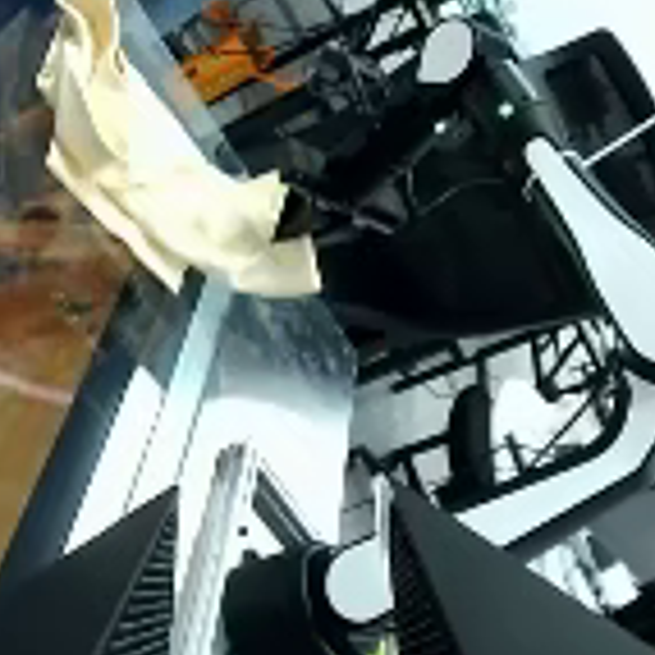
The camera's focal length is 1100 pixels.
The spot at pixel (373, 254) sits 71 inches from the camera.
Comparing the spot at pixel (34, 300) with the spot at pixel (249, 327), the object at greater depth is the spot at pixel (249, 327).
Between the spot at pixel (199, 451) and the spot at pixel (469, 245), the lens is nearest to the spot at pixel (199, 451).
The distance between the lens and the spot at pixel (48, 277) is 31 inches.
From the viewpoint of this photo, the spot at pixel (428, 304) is 71 inches away.
